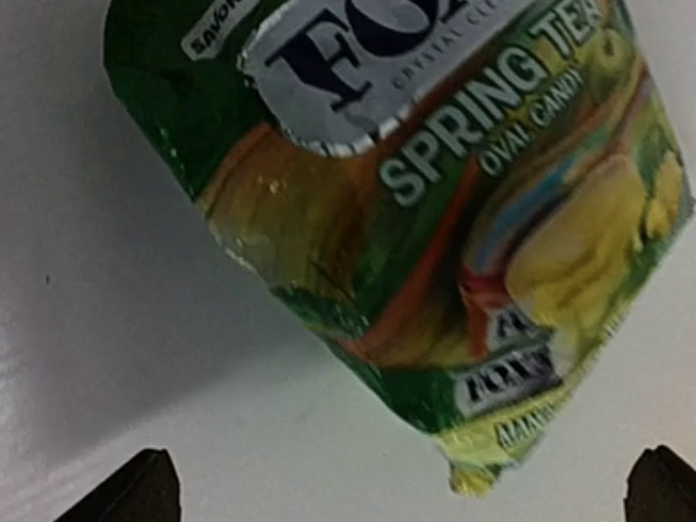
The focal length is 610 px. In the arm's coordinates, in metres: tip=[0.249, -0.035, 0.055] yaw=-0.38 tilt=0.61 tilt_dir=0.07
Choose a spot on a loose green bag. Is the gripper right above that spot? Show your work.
Loose green bag: at (423, 135)
Going straight down, the gripper lands at: (276, 352)
Error right in the image ≈ 0.025 m
Error up in the image ≈ 0.054 m
Image right, in the arm's axes = (cos(yaw), sin(yaw)) = (cos(-0.38), sin(-0.38)) = (0.929, -0.371)
Image up, in the arm's axes = (-sin(yaw), cos(yaw)) = (0.371, 0.929)
Move = error right · image right + error up · image up = 0.025 · (0.929, -0.371) + 0.054 · (0.371, 0.929) = (0.043, 0.041) m
Target = tip + move = (0.249, -0.035) + (0.043, 0.041) = (0.292, 0.006) m
Length of the move = √(0.043² + 0.041²) = 0.059 m
Lined up (within 0.02 m)? 0.059 ≥ 0.02, so no
